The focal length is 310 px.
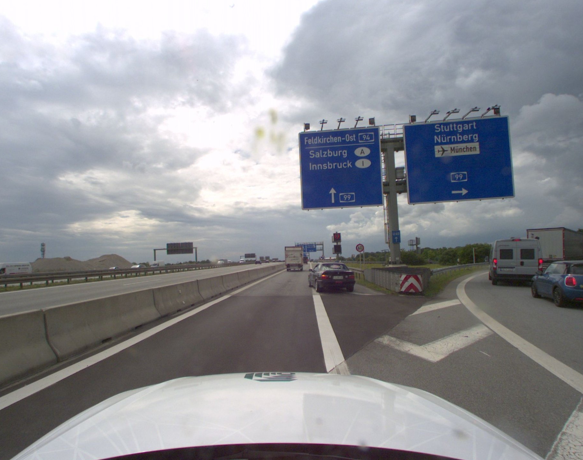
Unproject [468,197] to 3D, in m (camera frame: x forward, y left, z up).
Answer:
(22.75, -12.02, 2.11)

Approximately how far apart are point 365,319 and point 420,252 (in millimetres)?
76016

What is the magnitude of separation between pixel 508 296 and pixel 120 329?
1353cm

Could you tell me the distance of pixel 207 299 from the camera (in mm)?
11761

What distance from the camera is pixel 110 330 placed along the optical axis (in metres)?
5.77

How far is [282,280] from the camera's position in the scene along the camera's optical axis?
22279mm

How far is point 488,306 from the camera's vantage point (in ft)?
32.8

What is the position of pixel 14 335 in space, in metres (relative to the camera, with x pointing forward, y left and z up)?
(3.88, 3.81, -1.42)

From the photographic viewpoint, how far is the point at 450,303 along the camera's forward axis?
10502 millimetres

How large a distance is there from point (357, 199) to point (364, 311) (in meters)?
14.8

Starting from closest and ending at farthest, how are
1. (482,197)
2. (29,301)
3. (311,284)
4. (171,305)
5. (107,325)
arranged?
1. (107,325)
2. (171,305)
3. (29,301)
4. (311,284)
5. (482,197)

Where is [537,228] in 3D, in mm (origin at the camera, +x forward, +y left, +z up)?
(31361, -22795, 3)

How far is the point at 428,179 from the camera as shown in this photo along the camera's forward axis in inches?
902

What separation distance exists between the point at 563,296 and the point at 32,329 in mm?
13395

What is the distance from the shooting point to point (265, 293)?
13.7 m

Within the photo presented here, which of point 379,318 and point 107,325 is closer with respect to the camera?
point 107,325

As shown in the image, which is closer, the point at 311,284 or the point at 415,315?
the point at 415,315

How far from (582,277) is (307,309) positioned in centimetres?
814

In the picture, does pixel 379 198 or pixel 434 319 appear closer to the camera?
pixel 434 319

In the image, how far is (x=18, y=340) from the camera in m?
3.92

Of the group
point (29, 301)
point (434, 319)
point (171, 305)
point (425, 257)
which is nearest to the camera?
point (434, 319)

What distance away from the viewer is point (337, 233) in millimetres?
61598

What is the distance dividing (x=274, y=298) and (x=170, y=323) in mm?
5315
